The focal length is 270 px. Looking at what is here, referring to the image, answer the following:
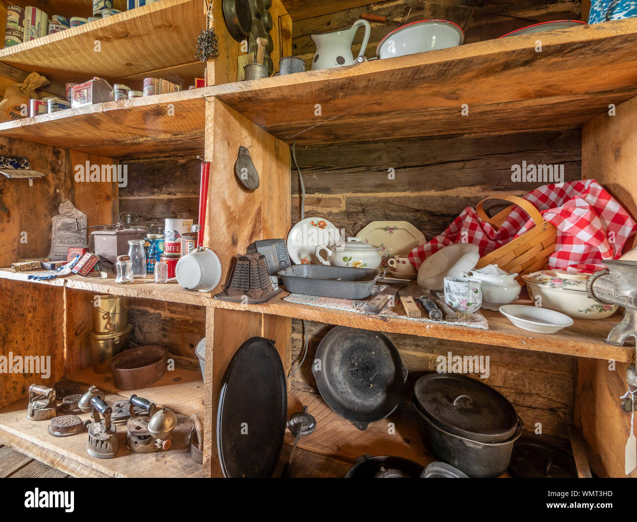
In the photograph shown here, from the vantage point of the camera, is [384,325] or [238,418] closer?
[384,325]

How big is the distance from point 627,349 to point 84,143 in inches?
79.9

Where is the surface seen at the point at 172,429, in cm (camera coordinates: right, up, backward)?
(-55, -63, -104)

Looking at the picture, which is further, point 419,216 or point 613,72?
point 419,216

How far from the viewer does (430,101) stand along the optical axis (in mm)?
787

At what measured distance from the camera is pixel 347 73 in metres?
0.65

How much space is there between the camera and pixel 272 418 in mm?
979

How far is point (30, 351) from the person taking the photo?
1.33 m

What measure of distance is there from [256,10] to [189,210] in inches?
35.8

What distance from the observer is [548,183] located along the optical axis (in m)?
0.95

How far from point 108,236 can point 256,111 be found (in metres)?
0.86

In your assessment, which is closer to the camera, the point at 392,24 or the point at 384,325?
the point at 384,325

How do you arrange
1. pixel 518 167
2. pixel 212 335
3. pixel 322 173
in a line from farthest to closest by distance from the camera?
1. pixel 322 173
2. pixel 518 167
3. pixel 212 335

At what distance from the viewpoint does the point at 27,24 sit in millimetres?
1183

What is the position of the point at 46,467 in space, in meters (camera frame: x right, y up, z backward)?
(-1.05, -0.80, -1.06)

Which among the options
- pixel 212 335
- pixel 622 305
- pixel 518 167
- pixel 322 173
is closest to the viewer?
pixel 622 305

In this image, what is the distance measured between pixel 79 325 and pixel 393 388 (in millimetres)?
1707

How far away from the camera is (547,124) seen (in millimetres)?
900

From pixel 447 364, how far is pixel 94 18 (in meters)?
1.98

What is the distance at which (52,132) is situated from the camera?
1136mm

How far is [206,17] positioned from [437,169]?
911 mm

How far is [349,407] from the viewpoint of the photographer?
115 centimetres

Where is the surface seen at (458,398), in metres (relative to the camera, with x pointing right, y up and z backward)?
(0.47, -0.46, -0.93)
